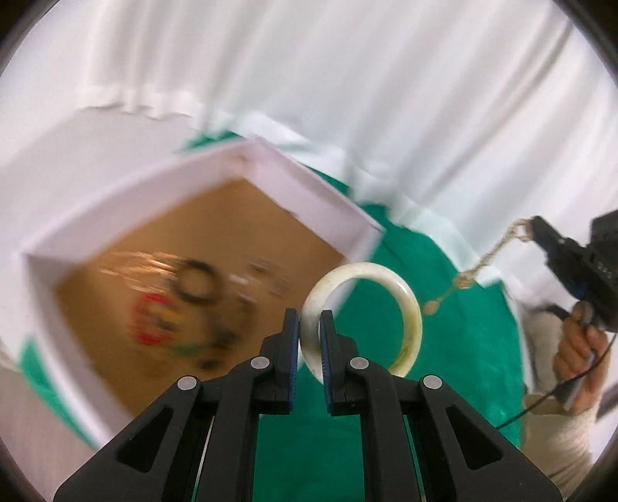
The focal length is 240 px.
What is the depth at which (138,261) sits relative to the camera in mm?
285

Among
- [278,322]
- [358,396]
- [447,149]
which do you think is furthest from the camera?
[447,149]

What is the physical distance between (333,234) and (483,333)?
561 mm

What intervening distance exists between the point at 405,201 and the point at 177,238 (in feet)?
1.848

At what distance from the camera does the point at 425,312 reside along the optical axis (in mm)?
488

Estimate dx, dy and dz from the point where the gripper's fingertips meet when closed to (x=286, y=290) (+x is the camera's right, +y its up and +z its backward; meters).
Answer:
(-0.032, -0.017, -0.241)

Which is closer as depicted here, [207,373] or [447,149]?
[207,373]

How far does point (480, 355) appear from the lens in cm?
48.3

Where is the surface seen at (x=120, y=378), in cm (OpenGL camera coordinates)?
(-22.0, -14.4, -18.9)

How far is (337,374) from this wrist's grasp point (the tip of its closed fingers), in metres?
0.055

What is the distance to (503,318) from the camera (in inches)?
25.96

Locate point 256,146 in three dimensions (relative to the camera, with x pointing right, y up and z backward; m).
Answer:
(-0.102, 0.223, -0.437)

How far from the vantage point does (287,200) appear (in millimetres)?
473

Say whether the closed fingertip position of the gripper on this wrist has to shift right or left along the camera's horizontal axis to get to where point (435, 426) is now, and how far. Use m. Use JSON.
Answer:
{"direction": "right", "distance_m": 0.037}

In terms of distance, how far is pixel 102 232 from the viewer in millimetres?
242

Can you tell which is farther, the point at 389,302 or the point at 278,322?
the point at 389,302

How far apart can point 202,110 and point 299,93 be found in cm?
27.2

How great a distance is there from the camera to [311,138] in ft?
1.870

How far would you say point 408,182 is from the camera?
0.584 metres

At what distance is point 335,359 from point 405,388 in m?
0.030

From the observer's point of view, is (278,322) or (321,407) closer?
(321,407)

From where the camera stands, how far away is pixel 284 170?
0.441 meters

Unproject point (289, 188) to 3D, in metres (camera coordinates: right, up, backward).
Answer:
(-0.034, 0.136, -0.458)

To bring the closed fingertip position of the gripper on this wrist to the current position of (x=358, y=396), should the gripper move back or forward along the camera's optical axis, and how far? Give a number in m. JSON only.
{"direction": "back", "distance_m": 0.063}

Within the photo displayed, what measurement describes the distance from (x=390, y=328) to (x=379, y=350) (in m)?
0.058

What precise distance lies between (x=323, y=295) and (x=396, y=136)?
1.769ft

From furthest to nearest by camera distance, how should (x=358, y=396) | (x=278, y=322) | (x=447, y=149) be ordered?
(x=447, y=149), (x=278, y=322), (x=358, y=396)
